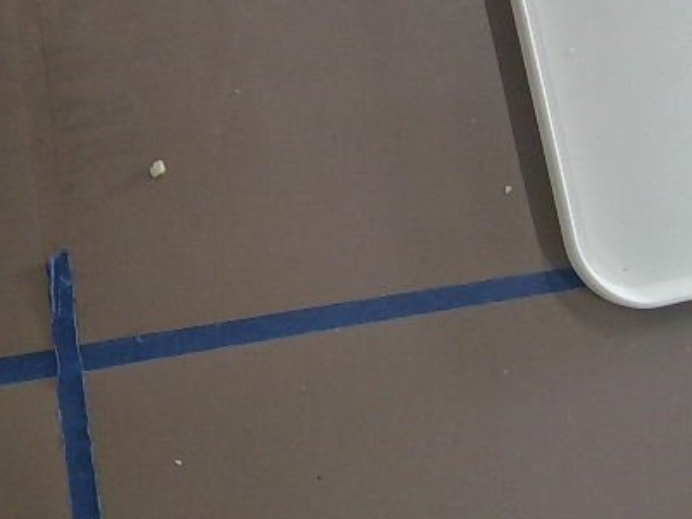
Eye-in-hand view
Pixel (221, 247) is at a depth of 31.2 cm.
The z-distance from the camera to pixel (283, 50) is 32.8 cm.
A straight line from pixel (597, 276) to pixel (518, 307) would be 3.7 cm long.
